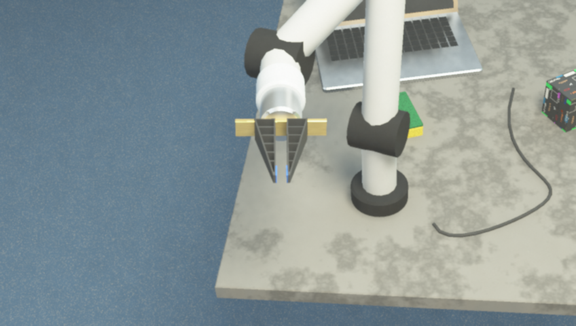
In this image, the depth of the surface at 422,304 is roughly 1.29 meters.
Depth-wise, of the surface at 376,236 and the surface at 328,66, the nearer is the surface at 376,236.
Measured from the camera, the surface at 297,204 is 1.45 meters away.
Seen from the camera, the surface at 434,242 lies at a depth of 1.36 meters.
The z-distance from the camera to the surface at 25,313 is 2.46 meters.
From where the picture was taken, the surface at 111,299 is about 2.47 meters away.
